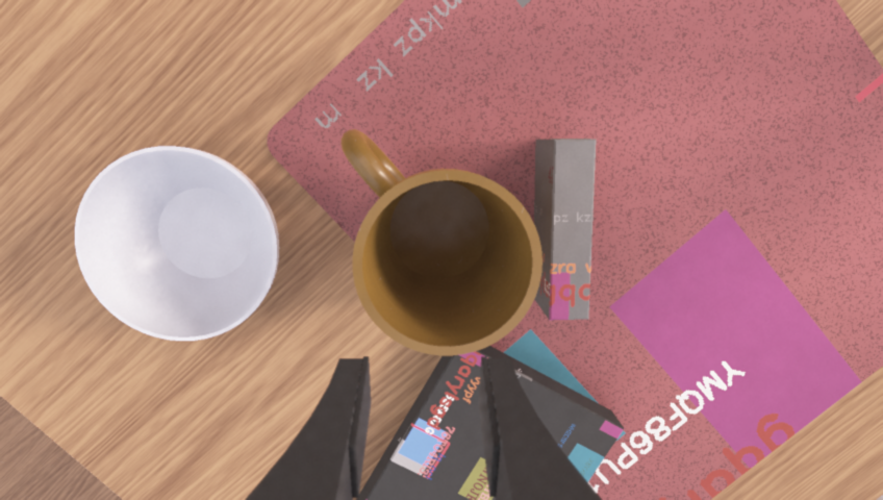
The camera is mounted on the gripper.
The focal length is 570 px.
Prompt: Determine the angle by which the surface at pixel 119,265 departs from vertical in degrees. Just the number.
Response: 29

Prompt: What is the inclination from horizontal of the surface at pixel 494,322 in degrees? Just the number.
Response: 88

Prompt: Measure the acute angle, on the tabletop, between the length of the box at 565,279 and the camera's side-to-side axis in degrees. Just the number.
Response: 89

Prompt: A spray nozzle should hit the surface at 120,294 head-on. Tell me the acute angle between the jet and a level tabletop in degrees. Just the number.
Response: 16

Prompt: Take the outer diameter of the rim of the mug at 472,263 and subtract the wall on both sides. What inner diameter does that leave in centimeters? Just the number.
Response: 6.5

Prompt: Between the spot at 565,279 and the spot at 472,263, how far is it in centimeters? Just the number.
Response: 5.6

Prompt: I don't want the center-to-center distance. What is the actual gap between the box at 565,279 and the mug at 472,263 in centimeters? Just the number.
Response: 1.6

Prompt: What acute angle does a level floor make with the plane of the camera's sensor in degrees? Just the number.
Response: 12

